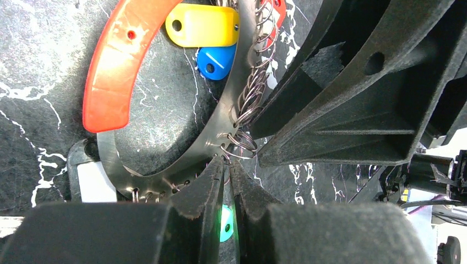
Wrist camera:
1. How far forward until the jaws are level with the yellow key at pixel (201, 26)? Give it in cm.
5.0
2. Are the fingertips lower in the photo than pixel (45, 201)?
no
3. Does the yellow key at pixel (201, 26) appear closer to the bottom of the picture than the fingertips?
no
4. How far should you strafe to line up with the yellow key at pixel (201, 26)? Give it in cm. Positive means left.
1.3
